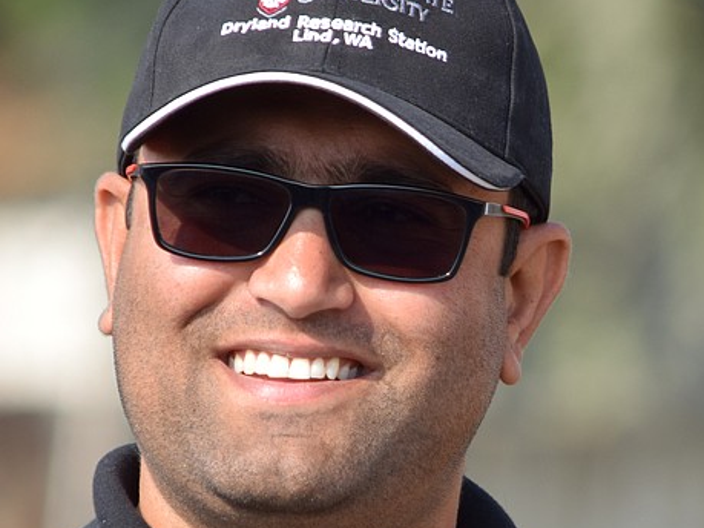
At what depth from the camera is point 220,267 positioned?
3733 mm

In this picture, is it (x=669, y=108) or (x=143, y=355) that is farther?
(x=669, y=108)

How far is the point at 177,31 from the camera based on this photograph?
150 inches

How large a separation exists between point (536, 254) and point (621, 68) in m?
21.9

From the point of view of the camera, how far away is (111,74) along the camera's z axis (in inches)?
1436

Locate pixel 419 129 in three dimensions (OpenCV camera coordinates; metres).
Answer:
(0.06, -0.11, 3.69)

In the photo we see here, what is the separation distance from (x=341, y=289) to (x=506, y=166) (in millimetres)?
199

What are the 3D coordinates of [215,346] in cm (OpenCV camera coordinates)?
(-11, 7, 372)

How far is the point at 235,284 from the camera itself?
373 cm

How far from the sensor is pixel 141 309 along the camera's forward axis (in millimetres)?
3790

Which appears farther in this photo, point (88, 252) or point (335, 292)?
point (88, 252)

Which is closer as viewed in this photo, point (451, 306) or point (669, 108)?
point (451, 306)

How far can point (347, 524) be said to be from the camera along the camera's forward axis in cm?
376

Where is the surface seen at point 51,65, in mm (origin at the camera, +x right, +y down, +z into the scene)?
(-2738, -1808, 40554)

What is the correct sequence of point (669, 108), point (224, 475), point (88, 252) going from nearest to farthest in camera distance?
point (224, 475)
point (669, 108)
point (88, 252)

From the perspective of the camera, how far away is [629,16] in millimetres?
25816

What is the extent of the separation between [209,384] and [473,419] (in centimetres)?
26

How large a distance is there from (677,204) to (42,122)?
71.6ft

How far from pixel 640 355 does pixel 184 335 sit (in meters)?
23.3

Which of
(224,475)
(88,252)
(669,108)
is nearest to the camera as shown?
(224,475)

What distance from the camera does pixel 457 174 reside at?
3769 millimetres

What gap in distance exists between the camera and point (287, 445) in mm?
3661

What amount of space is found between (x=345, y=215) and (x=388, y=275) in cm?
6
